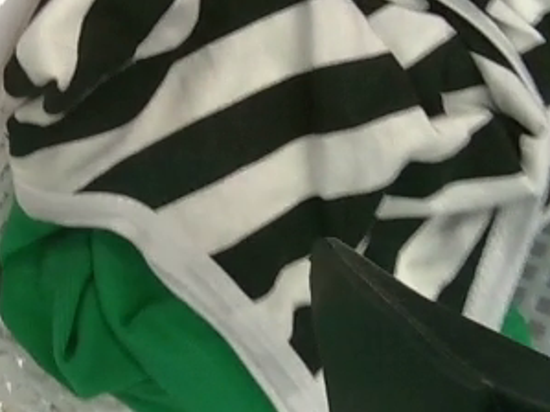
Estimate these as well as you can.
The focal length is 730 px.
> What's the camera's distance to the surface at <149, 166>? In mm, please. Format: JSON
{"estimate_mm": 215}
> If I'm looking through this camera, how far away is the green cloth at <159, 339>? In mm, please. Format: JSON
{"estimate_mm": 245}
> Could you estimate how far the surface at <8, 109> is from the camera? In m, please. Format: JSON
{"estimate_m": 0.194}
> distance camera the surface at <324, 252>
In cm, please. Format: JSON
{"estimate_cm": 14.0}
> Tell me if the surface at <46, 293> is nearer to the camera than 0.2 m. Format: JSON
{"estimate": false}
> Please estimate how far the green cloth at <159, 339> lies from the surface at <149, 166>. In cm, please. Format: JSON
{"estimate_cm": 6.4}
